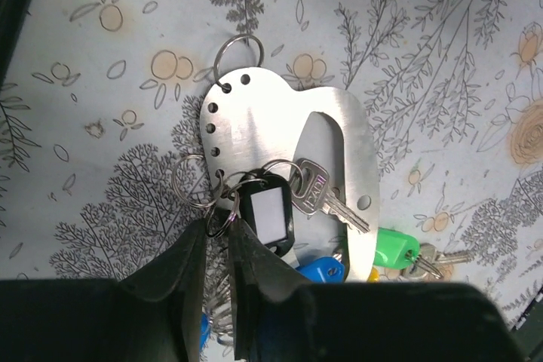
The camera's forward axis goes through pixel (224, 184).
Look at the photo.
How far is the metal key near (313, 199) from the closed-fingertip point along each camera axis (x right, y down, z forward)? Report x, y, z in cm, measured from the fingertips. 4.7, -1.1, 1.3
Tell me the x, y and z of the green tag as seen from the camera, in cm, with x right, y down, z forward. 9.8, 3.4, 18.5
